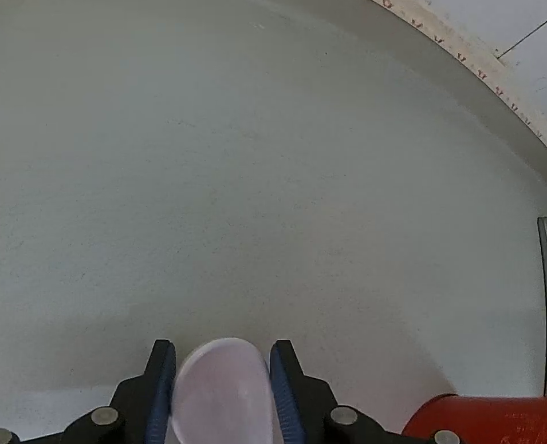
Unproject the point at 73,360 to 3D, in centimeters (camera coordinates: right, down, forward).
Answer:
(-6.8, 4.7, 10.1)

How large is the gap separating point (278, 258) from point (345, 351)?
52 millimetres

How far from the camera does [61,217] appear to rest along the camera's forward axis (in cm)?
11.5

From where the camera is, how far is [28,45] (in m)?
0.13

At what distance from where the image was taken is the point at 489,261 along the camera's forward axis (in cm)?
22.6

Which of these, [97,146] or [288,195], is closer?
[97,146]

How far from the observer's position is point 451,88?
10.21 inches

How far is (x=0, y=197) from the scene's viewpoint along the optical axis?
0.11 meters

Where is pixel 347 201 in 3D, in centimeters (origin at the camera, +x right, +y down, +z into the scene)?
(3.8, -1.1, 17.7)

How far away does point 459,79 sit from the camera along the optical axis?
0.25 m

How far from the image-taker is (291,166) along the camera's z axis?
16.9cm

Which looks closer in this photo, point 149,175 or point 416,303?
point 149,175

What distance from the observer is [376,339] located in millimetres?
158

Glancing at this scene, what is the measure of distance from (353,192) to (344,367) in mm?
87

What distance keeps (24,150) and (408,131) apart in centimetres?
22.3

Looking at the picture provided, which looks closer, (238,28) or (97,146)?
(97,146)

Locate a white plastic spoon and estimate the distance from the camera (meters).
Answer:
(221, 400), 0.102 meters

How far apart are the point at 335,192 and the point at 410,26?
15.1 centimetres
